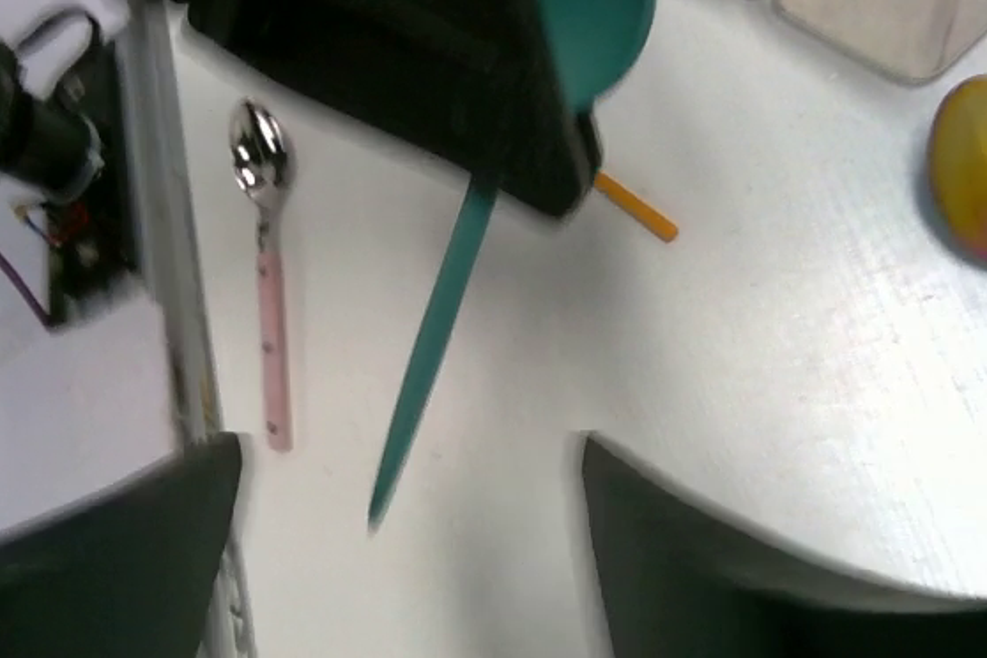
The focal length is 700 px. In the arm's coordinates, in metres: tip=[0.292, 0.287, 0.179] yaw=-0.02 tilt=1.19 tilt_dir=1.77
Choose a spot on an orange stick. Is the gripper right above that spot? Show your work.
Orange stick: pixel (657, 223)
Spot straight below the gripper: (612, 499)
Gap right in the image ≈ 0.028 m
Gap up in the image ≈ 0.116 m
Image right, in the arm's axes = (cos(yaw), sin(yaw)) = (cos(-0.02), sin(-0.02)) = (1.000, -0.020)
Image up, in the arm's axes = (-sin(yaw), cos(yaw)) = (0.020, 1.000)
Move = gap right × image right + gap up × image up = 0.028 × (1.000, -0.020) + 0.116 × (0.020, 1.000) = (0.030, 0.115) m
Target = tip + move = (0.292, 0.287) + (0.030, 0.115) = (0.322, 0.402) m
Length of the move = √(0.030² + 0.115²) = 0.119 m
Lined up (within 0.02 m)? 0.119 ≥ 0.02, so no
